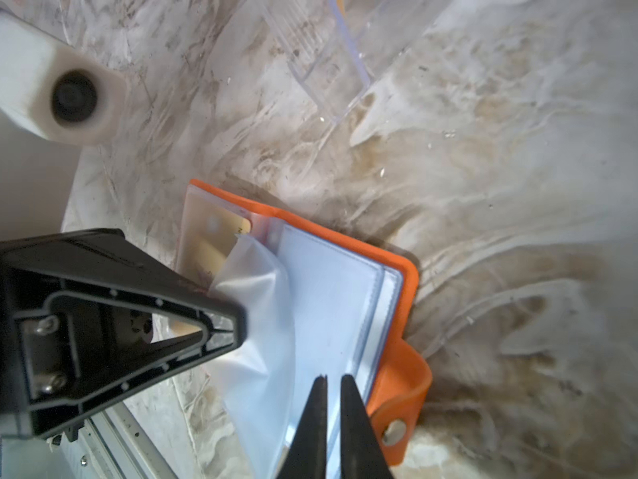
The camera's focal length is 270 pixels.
What distance separates point 400,60 from the camera, in centimeters? Answer in JSON.
Answer: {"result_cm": 10.5}
Let me check the distance from point 138,230 to point 292,202. (in centimeters) Answer in JSON.
Answer: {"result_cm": 16.8}
Give an estimate of the distance between point 410,101 and point 180,412. (in centimeters) Answer in JSON.
Answer: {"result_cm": 24.0}
Which is at less depth: point 410,101 or point 138,230? Answer in JSON.
Answer: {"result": "point 410,101"}
How far apart, point to point, are point 599,268 and point 400,60, in centimeters? Answer in JSON.
Answer: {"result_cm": 9.5}
Estimate how far from the lens point 503,181 is. (in centimeters) Answer in JSON.
Answer: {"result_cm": 8.6}
What's the camera's distance to point 292,202, in centimeters? Answer in JSON.
Answer: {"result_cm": 13.8}
